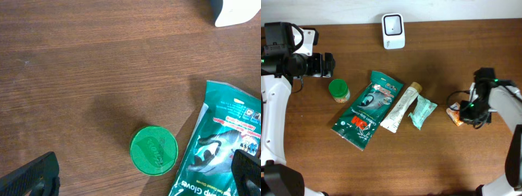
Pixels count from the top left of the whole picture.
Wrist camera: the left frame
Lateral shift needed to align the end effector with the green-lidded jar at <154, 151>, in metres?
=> It comes to 0.012 metres right.
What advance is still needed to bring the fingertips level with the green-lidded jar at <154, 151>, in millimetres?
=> 116 millimetres or so.
